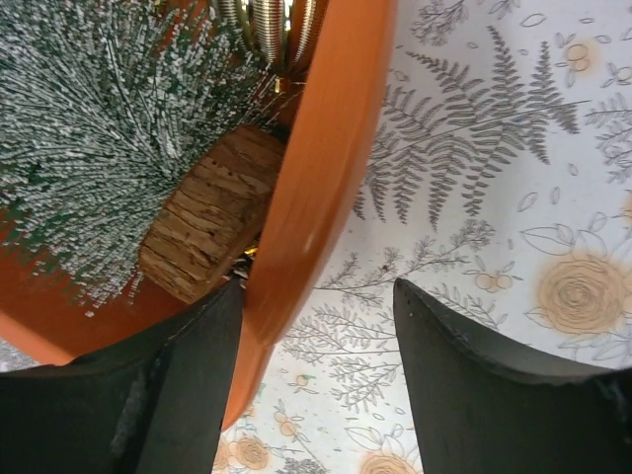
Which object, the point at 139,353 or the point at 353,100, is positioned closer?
the point at 139,353

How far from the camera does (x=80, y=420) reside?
0.173 feet

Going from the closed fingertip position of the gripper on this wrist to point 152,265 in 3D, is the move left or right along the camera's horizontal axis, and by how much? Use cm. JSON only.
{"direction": "left", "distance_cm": 6.6}

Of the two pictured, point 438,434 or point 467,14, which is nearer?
point 438,434

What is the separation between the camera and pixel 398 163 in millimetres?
228

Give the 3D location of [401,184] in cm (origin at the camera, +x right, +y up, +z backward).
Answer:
(4.8, 3.4, -22.9)

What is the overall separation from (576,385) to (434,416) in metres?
0.06

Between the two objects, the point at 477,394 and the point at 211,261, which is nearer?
the point at 477,394

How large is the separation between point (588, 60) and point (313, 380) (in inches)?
9.64

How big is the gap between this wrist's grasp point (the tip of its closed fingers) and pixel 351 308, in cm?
10.8

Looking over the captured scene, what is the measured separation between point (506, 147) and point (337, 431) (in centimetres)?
21.2

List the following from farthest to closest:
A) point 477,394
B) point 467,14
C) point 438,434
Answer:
point 467,14 → point 438,434 → point 477,394

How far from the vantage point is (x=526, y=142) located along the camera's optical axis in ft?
0.67

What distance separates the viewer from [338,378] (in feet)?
0.86

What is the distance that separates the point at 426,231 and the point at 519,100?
85mm

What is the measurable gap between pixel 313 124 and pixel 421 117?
12.4 cm

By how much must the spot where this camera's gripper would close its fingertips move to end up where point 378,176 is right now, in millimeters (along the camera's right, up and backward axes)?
(37, 59, -84)

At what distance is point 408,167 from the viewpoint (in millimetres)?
227

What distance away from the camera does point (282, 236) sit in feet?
0.43

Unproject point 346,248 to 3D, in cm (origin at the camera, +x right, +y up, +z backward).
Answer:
(1.7, -0.5, -24.7)

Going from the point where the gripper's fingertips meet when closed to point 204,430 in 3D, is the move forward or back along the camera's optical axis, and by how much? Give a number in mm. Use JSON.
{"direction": "back", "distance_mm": 48}

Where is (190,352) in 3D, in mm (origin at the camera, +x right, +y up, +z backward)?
(-31, -26, -91)

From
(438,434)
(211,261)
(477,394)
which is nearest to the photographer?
(477,394)

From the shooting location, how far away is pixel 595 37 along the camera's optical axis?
187mm

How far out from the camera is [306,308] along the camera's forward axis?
26.3 cm

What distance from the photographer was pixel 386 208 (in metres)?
0.23

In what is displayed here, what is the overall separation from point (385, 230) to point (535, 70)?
11.5cm
